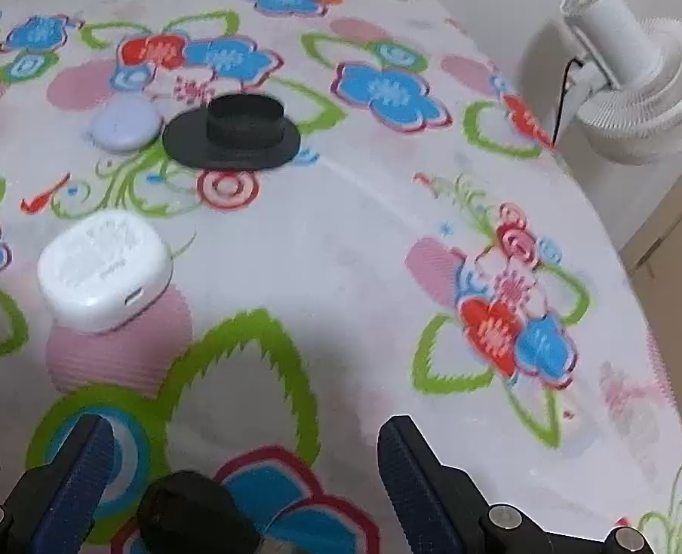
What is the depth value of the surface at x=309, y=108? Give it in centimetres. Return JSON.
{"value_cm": 26.4}

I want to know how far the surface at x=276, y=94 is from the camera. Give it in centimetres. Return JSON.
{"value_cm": 26.7}

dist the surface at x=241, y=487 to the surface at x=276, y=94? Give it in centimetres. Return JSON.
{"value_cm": 22.1}

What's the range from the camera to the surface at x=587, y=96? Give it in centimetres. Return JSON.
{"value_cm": 60.4}

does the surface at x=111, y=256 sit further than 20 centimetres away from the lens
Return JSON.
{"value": false}

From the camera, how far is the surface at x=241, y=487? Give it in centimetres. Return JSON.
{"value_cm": 13.8}

